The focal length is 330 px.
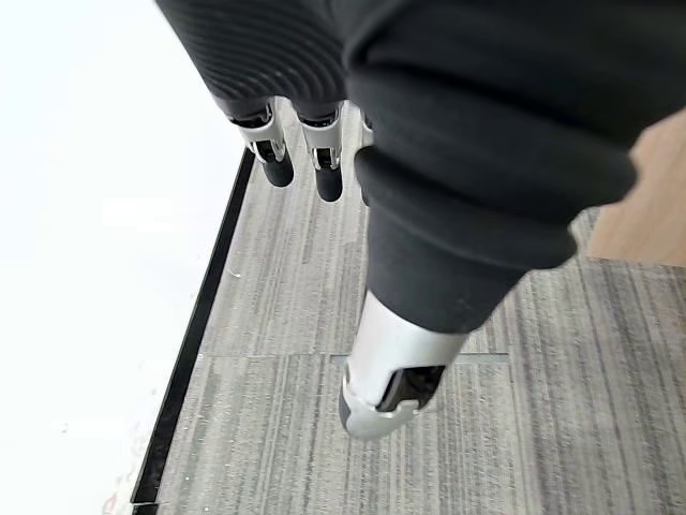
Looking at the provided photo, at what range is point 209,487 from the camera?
1.908 feet

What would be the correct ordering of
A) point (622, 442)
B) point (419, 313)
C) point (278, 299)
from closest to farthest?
point (419, 313)
point (622, 442)
point (278, 299)

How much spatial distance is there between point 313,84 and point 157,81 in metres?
0.86

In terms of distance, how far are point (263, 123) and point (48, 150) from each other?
0.62m

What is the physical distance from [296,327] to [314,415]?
0.17 metres

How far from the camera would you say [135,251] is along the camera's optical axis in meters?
0.65

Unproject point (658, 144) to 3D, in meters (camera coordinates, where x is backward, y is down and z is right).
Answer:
(-0.296, -0.117, 0.274)

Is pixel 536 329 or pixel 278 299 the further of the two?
pixel 278 299

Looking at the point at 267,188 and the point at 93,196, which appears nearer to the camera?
the point at 93,196

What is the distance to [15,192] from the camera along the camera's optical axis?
0.49 m

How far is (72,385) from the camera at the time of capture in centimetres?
52.8

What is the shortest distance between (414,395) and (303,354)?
1.903 ft

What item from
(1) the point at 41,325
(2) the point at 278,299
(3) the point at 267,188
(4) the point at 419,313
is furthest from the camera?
(3) the point at 267,188

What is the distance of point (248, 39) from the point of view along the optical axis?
0.07 meters

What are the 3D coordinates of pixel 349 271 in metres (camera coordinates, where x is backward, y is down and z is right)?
(-0.681, -0.009, 0.001)

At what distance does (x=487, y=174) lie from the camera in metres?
0.05

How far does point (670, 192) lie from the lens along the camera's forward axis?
1.105 feet

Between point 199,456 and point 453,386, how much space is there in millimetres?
474

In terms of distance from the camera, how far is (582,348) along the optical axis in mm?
469

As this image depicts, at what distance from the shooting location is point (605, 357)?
453 mm

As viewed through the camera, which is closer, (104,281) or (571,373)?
(571,373)

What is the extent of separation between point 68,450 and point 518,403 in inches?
26.46

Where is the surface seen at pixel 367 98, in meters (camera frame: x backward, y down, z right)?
(-0.055, -0.029, 0.003)
